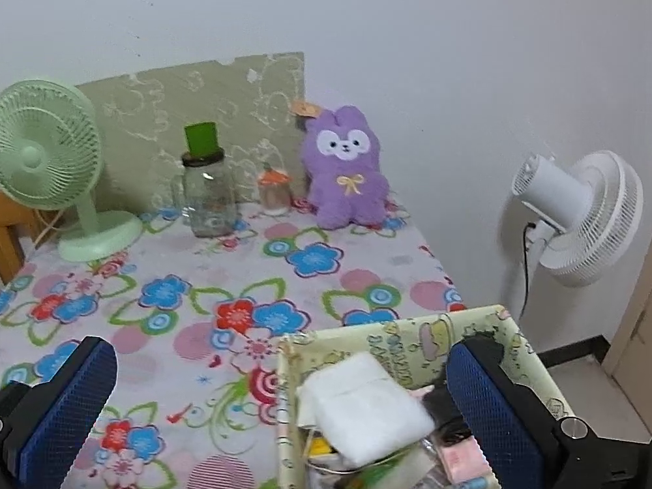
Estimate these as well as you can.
Name the side of the purple plush toy where the white floor fan located at (589,208) isn't, right or left.
left

Suppose the green desk fan located at (42,143) and a cup placed at the exact middle of the image trade positions. Which way does the green desk fan located at (42,143) travel, right or left?
right

If we want the purple plush toy and the green desk fan located at (42,143) less likely to touch, which way should the purple plush toy be nudged sideways in the picture, left or right?
right

